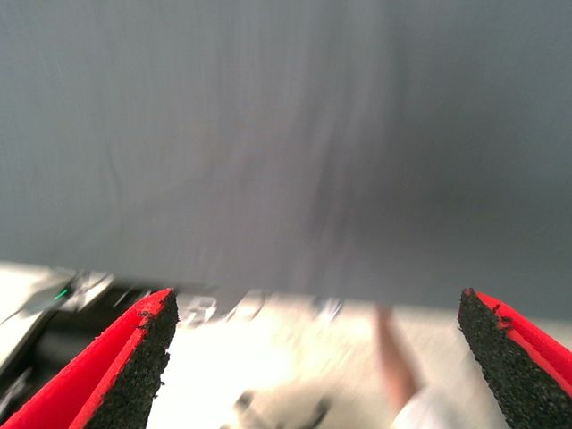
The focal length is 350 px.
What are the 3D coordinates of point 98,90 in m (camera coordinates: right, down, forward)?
(-0.112, -0.077, 0.202)

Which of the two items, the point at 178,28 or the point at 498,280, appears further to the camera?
the point at 498,280

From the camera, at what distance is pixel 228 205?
9.39 inches

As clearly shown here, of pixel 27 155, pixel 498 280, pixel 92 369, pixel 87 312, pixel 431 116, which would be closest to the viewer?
pixel 92 369

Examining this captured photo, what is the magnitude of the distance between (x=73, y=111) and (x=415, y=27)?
20.3 cm

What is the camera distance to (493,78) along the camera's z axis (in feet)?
0.62

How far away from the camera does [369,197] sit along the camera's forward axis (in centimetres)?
23.2

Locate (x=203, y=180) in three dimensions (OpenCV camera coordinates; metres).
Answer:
(-0.056, -0.027, 0.230)

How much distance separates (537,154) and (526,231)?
5.8 centimetres

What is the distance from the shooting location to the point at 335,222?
24.3 cm

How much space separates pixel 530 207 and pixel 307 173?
0.500ft

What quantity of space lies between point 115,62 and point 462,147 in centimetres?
21.1

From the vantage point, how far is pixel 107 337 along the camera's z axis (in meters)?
0.07

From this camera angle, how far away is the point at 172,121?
211 mm

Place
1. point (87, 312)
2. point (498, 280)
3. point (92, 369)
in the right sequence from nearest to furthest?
point (92, 369) → point (498, 280) → point (87, 312)

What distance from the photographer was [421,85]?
19.3cm

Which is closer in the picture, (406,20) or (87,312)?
(406,20)

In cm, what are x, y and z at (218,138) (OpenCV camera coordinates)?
(-4.3, -5.1, 21.5)

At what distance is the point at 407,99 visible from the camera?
0.20 m

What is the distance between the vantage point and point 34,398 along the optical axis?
2.39 inches

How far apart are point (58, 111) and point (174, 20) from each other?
9.4cm

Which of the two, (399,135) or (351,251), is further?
(351,251)

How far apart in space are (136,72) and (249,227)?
0.392 feet
